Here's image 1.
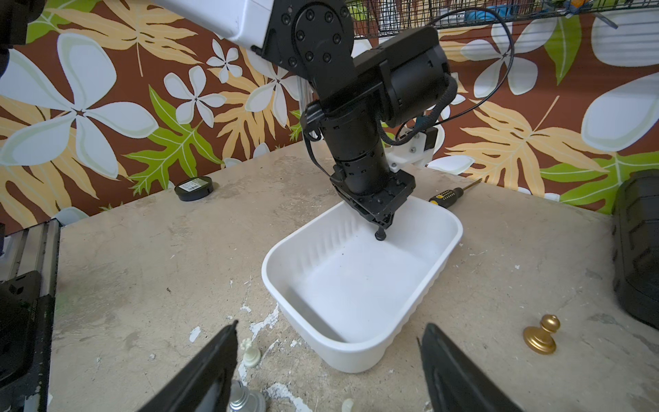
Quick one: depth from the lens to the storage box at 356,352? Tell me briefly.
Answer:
Around 18.3 centimeters.
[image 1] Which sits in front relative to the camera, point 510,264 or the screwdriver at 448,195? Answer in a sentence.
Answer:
The closer one is point 510,264.
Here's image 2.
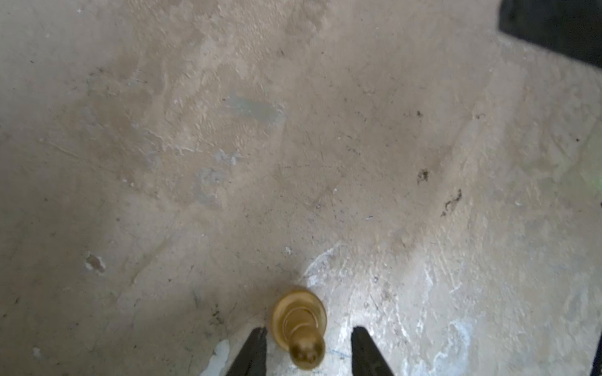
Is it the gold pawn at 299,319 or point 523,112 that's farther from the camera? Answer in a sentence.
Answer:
Point 523,112 is farther.
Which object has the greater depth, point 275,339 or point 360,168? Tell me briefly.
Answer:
Farther: point 360,168
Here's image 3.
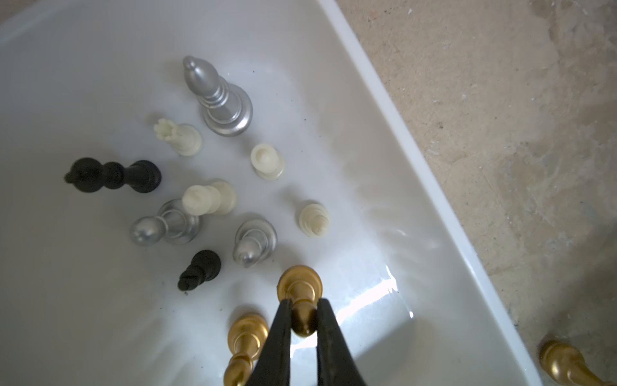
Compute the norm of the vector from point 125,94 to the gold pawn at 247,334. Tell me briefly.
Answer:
Approximately 15.1 centimeters.
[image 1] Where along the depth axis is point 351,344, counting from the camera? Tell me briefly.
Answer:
Approximately 18.5 centimeters.
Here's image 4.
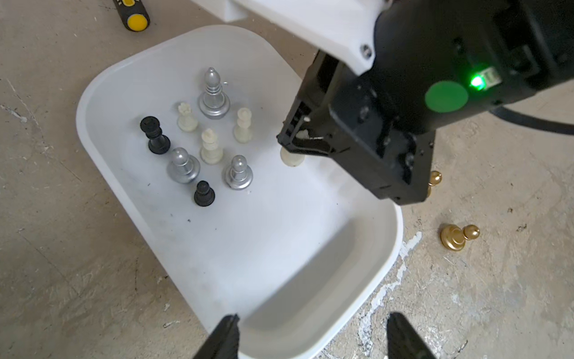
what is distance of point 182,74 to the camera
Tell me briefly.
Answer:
Roughly 28.7 centimeters from the viewpoint.
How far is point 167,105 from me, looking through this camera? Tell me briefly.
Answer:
29.9 centimeters or so.
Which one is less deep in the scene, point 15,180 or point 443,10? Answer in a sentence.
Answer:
Point 443,10 is nearer the lens.
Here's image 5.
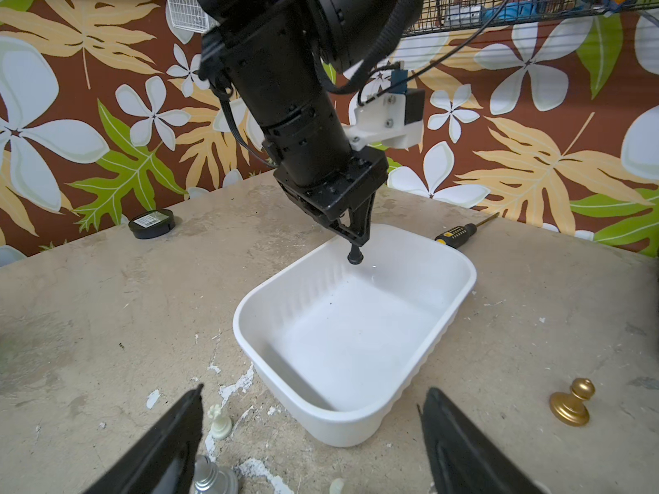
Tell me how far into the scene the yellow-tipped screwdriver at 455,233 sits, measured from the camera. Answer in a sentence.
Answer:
It's roughly 43.9 centimeters from the lens.
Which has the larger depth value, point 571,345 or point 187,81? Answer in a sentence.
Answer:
Point 187,81, it's more distant.
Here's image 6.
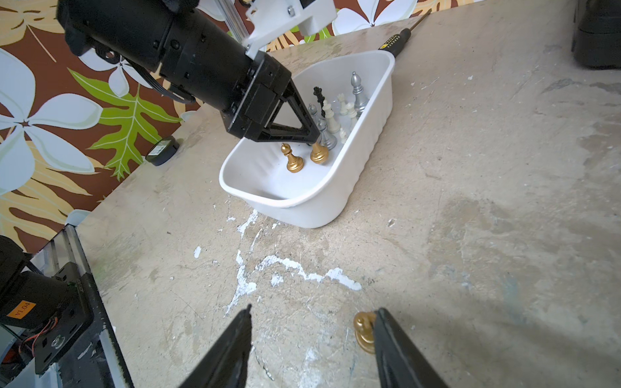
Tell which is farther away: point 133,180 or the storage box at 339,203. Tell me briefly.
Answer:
point 133,180
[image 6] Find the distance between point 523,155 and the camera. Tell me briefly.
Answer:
20.5 centimeters from the camera.
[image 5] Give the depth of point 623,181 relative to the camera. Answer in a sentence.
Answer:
It's 44.5 centimeters away.
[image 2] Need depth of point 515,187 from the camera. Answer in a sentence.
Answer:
That's 15.6 centimeters.
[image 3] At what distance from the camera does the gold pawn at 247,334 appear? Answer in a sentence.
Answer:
The depth is 12.5 centimeters.
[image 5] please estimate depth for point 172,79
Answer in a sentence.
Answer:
It's about 59.5 centimeters away.
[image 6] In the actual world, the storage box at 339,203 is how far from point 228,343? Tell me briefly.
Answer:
About 17.0 centimeters apart.
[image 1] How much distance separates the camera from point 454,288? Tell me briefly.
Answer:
Somewhere near 29.8 centimeters.
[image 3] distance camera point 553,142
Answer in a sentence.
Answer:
I'd estimate 15.5 centimeters.
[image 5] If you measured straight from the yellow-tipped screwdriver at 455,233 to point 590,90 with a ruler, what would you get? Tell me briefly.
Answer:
Approximately 26.8 centimeters.
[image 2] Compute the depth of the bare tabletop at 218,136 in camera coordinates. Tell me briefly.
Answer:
Roughly 13.9 centimeters from the viewpoint.
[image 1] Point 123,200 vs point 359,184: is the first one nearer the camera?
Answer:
no
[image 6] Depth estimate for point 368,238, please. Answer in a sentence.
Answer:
That's 21.9 centimeters.
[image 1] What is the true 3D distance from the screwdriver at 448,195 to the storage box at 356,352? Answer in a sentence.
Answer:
It's about 34.4 centimeters.
